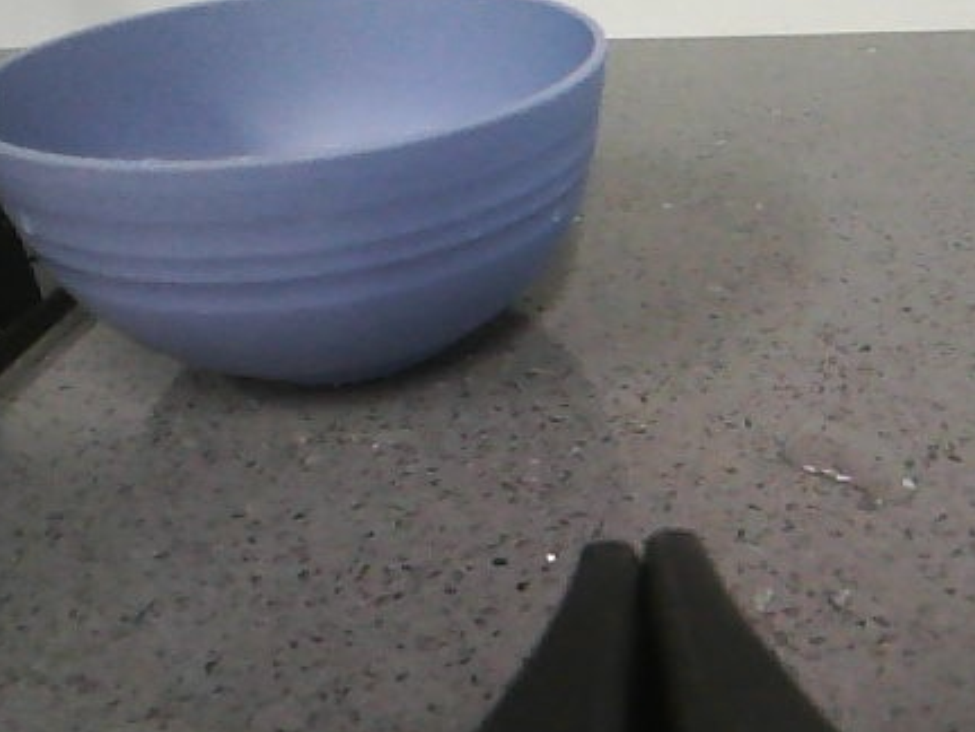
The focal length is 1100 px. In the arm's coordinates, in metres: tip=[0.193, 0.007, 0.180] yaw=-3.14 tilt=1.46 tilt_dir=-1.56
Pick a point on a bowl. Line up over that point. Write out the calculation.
Bowl: at (292, 172)
Going straight down, the gripper lands: below the picture
Gap right in the picture ≈ -0.065 m
Gap up in the picture ≈ 0.110 m
Picture right, in the arm's axes = (cos(yaw), sin(yaw)) = (cos(-3.14), sin(-3.14)) = (-1.000, -0.002)
Picture up, in the arm's axes = (-sin(yaw), cos(yaw)) = (0.002, -1.000)
Move = gap right × picture right + gap up × picture up = -0.065 × (-1.000, -0.002) + 0.110 × (0.002, -1.000) = (0.065, -0.110) m
New position = tip + move = (0.193, 0.007) + (0.065, -0.110) = (0.258, -0.103) m
Length of the move = √(0.065² + (-0.110)²) = 0.128 m
Lined up before moving (within 0.02 m)? 0.128 ≥ 0.02, so no
